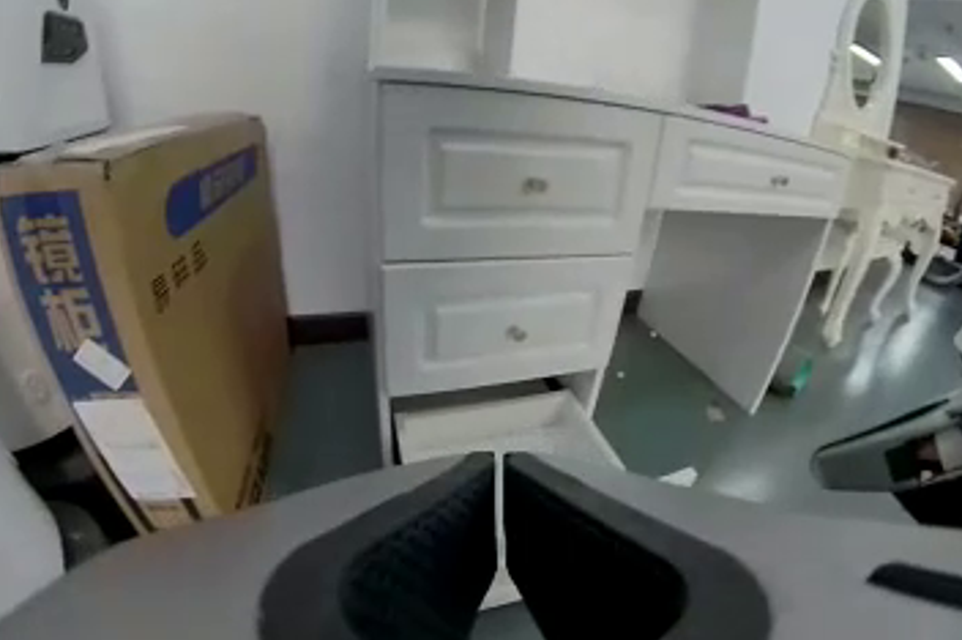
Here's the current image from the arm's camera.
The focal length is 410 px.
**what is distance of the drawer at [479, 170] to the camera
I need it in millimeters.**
495 mm

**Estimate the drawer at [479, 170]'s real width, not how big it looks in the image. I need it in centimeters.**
20.4 cm

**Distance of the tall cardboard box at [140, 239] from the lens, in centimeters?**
36.0 cm

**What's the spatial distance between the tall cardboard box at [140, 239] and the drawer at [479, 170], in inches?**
15.4 in

